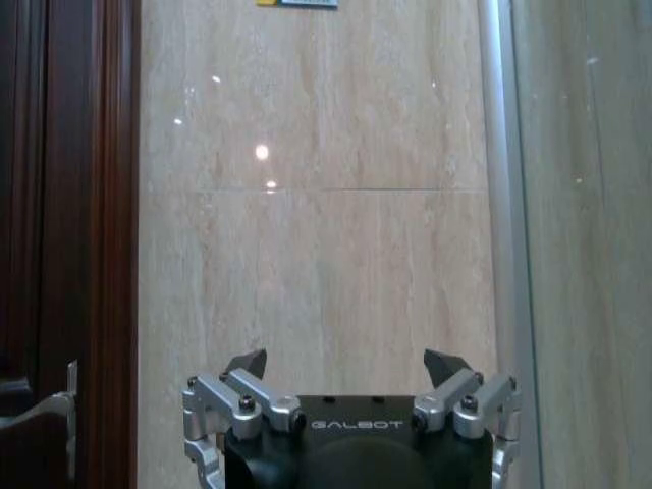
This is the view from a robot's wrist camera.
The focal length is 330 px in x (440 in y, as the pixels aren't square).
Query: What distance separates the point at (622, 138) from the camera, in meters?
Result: It's roughly 0.535 meters from the lens.
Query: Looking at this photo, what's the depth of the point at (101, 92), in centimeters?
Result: About 43.1 centimeters from the camera.
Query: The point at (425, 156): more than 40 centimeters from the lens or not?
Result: yes
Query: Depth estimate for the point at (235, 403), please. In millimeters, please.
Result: 126 millimeters from the camera.
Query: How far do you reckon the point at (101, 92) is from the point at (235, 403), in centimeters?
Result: I get 45.2 centimeters.
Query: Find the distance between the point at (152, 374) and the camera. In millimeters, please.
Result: About 426 millimeters.
